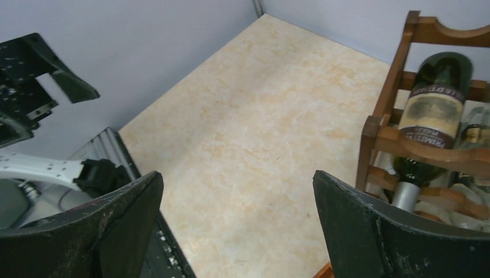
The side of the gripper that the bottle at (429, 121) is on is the right.
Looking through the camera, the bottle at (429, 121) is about 35.3 centimetres away.
